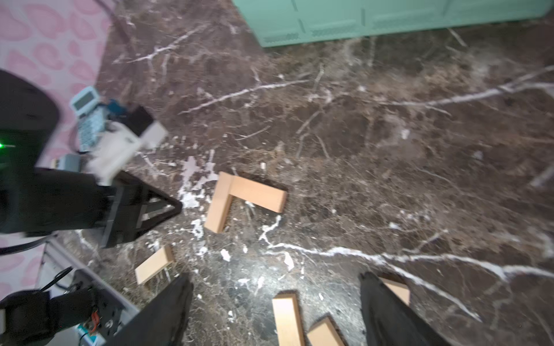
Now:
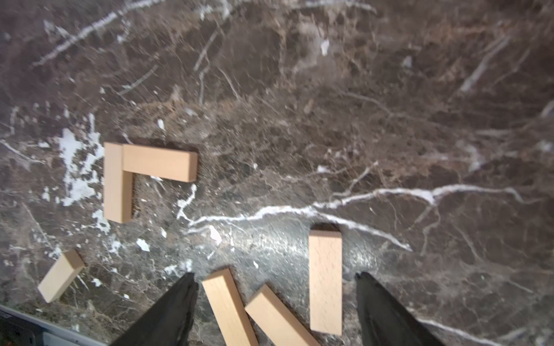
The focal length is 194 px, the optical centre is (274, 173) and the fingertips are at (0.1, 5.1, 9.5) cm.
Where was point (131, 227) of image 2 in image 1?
[219, 238]
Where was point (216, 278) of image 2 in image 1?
[284, 299]
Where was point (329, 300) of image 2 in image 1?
out of view
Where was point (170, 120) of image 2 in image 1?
[270, 164]
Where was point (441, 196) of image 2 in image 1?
[513, 274]
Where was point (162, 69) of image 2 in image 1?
[272, 128]
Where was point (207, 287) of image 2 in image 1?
[276, 306]
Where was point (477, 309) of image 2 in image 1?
out of view
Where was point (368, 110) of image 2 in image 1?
[440, 185]
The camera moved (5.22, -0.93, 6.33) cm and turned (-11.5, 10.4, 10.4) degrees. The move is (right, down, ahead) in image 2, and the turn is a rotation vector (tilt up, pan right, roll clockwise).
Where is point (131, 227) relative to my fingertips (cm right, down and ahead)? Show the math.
In image 1: (219, 238)
Lens distortion: small
Without the rotation = (219, 238) rotated by (11.5, -10.4, -10.4) degrees = (192, 212)
Shift in x = 192 - 131 = 61 px
Pixels from centre = 192 - 274 = -82 px
Depth = (focal length * move right - pixels from centre * move ahead) / shift = (194 * 5.22 - (-82) * 6.33) / 61 = (1012.68 - (-519.06)) / 61 = 1531.74 / 61 = 25.1 cm
Right of the camera ~ -18.6 cm
Down from the camera ~ 6.6 cm
Offset = (right, down, depth) - fingertips = (-18.6, 6.6, 25.1) - (0.1, 5.1, 9.5) = (-18.7, 1.5, 15.6) cm
Between the fingers? no
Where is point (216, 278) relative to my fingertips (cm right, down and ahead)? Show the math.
In image 1: (284, 299)
Lens distortion: small
Without the rotation = (284, 299) rotated by (11.5, -10.4, -10.4) degrees = (267, 249)
Shift in x = 267 - 216 = 51 px
Pixels from centre = 267 - 274 = -7 px
Depth = (focal length * move right - pixels from centre * move ahead) / shift = (194 * 5.22 - (-7) * 6.33) / 51 = (1012.68 - (-44.31)) / 51 = 1056.99 / 51 = 20.7 cm
Right of the camera ~ -6.2 cm
Down from the camera ~ 10.5 cm
Offset = (right, down, depth) - fingertips = (-6.2, 10.5, 20.7) - (0.1, 5.1, 9.5) = (-6.3, 5.4, 11.2) cm
Between the fingers? no
